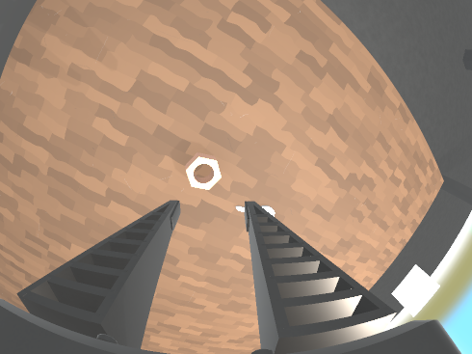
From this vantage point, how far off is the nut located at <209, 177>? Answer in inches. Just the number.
9.3
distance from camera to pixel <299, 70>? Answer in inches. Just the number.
8.9
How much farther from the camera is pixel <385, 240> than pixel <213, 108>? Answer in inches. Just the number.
6.2
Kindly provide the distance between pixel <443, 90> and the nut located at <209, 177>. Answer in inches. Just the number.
92.8
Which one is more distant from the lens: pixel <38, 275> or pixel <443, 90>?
pixel <443, 90>
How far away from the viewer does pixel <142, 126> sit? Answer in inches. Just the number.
8.3
